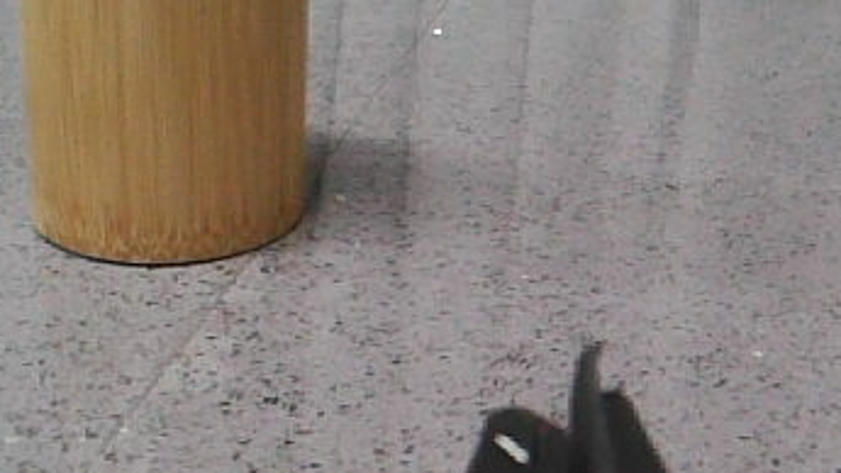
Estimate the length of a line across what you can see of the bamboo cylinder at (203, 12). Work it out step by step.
Real span ≈ 7.6 cm
Edges: (20, 12), (305, 12)
Span in the image = 305 - 20 = 285 px
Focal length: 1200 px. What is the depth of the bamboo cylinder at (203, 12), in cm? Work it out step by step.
Distance from the camera = focal length · real span / span in the image = 1200 · 7.6 / 285 = 32.0 cm
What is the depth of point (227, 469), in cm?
26.4
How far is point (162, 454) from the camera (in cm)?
26.8
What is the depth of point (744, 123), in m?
0.503
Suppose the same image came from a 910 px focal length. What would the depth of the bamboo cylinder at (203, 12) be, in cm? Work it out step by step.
Distance from the camera = focal length · real span / span in the image = 910 · 7.6 / 285 = 24.3 cm
